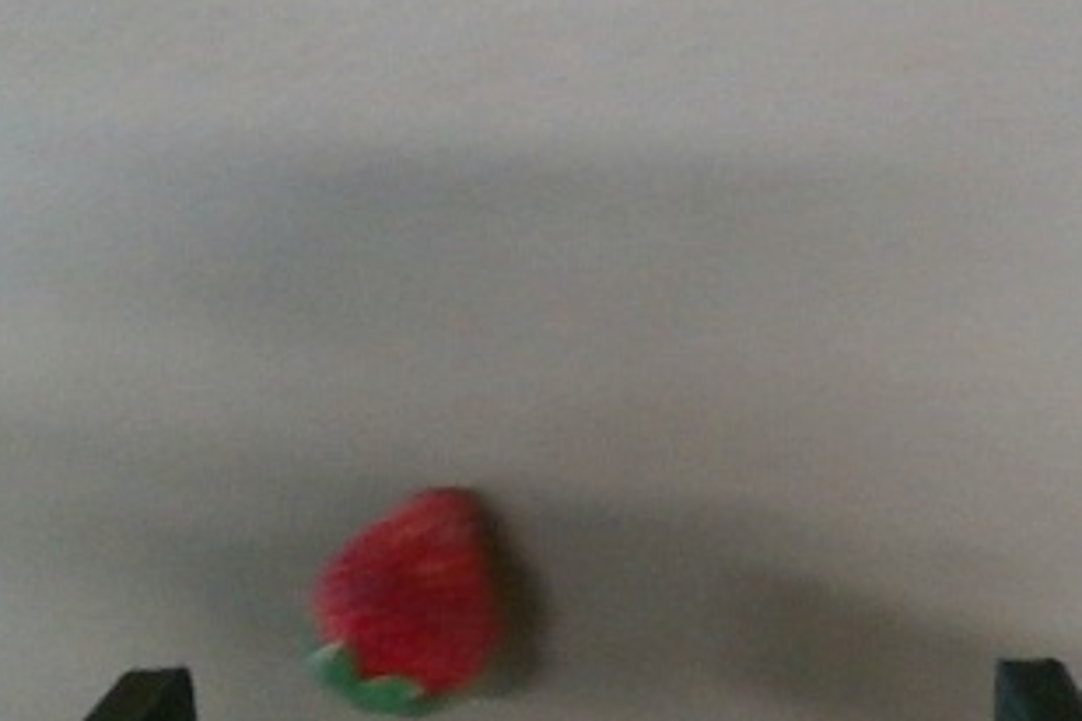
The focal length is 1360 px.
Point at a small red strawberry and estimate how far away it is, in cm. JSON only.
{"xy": [404, 603], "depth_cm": 23.5}
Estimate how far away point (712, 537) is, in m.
0.23
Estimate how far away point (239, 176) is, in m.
0.26
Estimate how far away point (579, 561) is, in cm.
24.0
